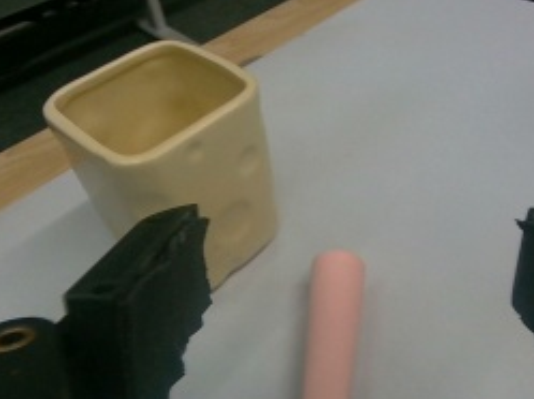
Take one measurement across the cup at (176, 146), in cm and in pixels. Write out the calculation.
Actual size ≈ 12.9 cm
Opposite edges: (126, 56), (242, 264)
Size in pixels = √((242 - 126)² + (264 - 56)²) = 238 px
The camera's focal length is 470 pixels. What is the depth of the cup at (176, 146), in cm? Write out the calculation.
Distance from the camera = focal length × actual size / size in pixels = 470 × 12.9 / 238 = 25.5 cm
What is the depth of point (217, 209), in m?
0.234
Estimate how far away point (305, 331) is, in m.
0.258
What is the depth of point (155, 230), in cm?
8.5
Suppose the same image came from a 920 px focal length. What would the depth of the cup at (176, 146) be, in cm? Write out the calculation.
Distance from the camera = focal length × actual size / size in pixels = 920 × 12.9 / 238 = 49.9 cm
